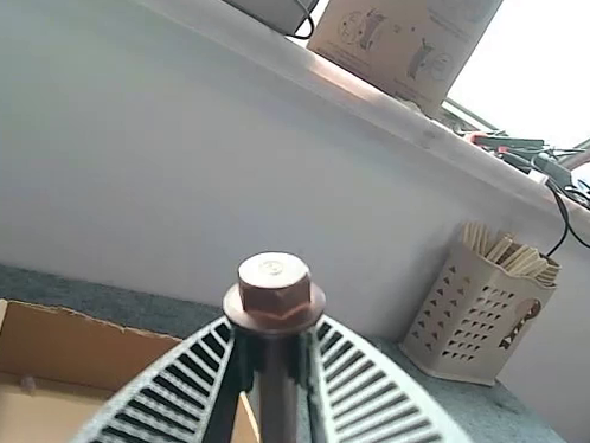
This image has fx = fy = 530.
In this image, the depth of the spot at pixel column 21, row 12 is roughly 14.6in.
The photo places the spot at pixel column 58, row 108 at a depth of 16.1in.
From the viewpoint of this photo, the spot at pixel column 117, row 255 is 18.9in away.
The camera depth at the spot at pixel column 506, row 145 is 24.1in.
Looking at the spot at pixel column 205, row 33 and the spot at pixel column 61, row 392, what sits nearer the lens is the spot at pixel column 61, row 392.
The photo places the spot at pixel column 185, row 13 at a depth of 15.7in.
